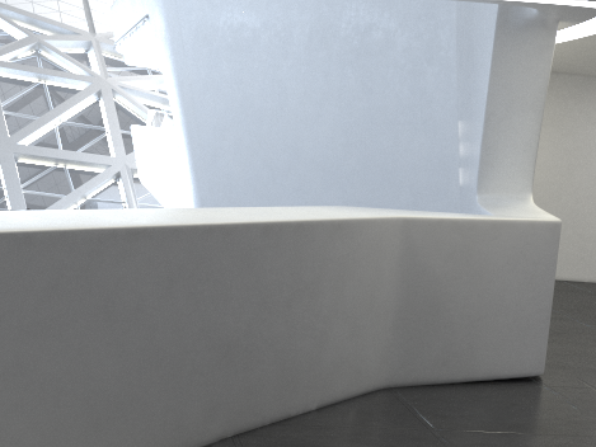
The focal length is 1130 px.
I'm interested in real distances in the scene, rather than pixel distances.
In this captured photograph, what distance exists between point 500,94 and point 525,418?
4.40m

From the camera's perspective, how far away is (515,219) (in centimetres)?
1153

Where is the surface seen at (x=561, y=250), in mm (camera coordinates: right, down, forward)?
(4965, 518, 21024)

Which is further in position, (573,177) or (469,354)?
(573,177)

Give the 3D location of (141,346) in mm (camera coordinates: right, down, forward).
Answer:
(-1051, 827, 7744)

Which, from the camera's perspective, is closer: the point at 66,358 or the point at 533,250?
the point at 66,358

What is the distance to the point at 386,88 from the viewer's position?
1755 cm

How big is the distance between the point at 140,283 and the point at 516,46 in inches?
258

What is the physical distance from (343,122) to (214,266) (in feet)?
34.0

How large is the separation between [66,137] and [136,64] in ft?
39.0

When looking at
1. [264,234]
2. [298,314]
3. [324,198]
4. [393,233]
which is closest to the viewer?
[264,234]

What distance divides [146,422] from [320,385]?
2.32 meters

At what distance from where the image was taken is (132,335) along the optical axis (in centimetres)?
765

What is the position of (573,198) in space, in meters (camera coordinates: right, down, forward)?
(5.20, -0.47, 20.95)

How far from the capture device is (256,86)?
20.4m

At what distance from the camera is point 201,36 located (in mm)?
21950

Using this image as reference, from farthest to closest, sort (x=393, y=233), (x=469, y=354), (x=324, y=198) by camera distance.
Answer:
(x=324, y=198), (x=469, y=354), (x=393, y=233)

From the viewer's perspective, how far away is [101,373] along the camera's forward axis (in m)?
7.44

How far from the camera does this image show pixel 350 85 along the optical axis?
18.3 m

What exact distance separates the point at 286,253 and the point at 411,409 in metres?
2.10

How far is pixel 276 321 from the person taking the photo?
912 centimetres

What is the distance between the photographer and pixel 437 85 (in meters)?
16.6

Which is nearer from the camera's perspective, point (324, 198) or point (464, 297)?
point (464, 297)
